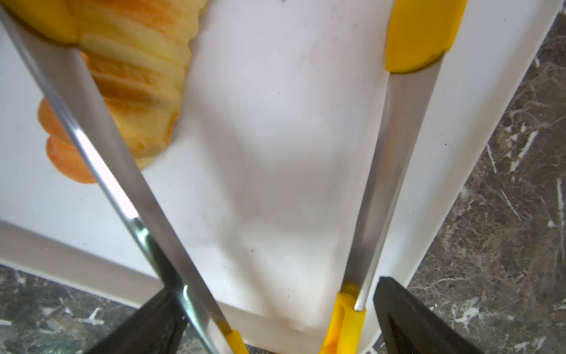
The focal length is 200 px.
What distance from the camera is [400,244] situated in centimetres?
15.2

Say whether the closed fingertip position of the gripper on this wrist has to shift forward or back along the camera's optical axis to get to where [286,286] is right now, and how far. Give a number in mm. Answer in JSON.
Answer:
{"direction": "forward", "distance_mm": 43}

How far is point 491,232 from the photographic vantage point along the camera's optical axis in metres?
0.17

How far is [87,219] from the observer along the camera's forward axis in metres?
0.11

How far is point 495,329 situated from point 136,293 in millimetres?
315

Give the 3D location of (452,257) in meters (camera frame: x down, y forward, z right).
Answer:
(0.065, 0.170, 0.146)

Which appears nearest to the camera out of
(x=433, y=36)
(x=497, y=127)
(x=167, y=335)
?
(x=167, y=335)

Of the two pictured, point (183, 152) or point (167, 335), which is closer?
point (167, 335)

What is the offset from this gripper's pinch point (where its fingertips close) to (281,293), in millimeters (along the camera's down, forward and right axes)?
(26, 43, -1)

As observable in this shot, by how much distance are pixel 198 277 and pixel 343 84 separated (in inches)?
4.97

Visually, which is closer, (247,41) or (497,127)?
(247,41)

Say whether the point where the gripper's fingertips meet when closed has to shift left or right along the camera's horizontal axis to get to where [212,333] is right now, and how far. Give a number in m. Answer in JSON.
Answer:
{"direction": "left", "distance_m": 0.030}

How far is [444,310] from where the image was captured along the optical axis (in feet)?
0.58

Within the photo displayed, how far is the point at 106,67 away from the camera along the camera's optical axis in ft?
0.25

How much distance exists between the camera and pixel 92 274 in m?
0.11

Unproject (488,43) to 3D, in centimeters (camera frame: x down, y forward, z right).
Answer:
(-8.9, 14.1, 14.7)

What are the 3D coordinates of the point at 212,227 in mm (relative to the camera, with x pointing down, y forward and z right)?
(29, 122, -43)

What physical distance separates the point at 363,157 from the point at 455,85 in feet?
0.28

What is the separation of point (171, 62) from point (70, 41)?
34 mm

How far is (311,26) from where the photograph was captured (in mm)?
116

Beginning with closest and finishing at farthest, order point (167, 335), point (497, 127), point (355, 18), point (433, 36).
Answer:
1. point (167, 335)
2. point (433, 36)
3. point (355, 18)
4. point (497, 127)

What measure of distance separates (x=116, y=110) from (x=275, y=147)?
0.08 meters

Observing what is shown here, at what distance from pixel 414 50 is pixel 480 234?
6.43 inches

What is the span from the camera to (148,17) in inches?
3.19

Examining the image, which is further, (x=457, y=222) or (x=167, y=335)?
(x=457, y=222)

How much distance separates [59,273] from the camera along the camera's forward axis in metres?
0.11

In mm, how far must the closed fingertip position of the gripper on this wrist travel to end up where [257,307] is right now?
56
